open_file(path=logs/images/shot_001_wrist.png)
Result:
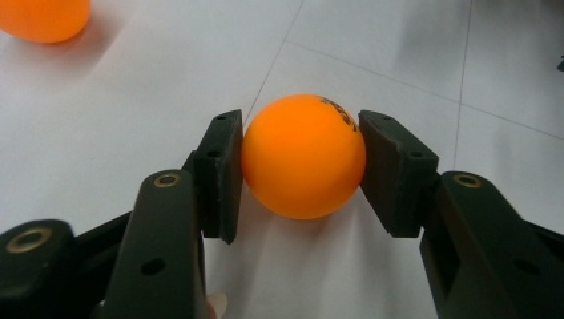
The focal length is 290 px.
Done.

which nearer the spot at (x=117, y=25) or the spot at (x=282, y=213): The spot at (x=282, y=213)
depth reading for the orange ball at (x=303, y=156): 7.1cm
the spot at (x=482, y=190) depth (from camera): 6.6cm
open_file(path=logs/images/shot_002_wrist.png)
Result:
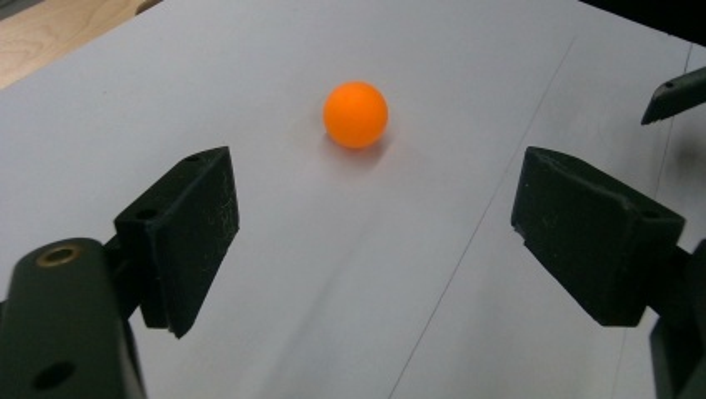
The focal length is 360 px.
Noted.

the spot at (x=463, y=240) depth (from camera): 21.1cm
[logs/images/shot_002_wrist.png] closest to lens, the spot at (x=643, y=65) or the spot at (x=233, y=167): The spot at (x=233, y=167)
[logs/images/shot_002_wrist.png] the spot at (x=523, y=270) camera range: 20.5cm
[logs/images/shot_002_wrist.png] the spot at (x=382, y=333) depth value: 17.9cm
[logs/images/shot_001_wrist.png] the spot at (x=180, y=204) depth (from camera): 6.4cm
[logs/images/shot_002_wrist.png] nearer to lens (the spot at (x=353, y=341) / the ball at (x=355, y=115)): The spot at (x=353, y=341)
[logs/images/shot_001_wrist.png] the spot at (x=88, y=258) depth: 6.5cm
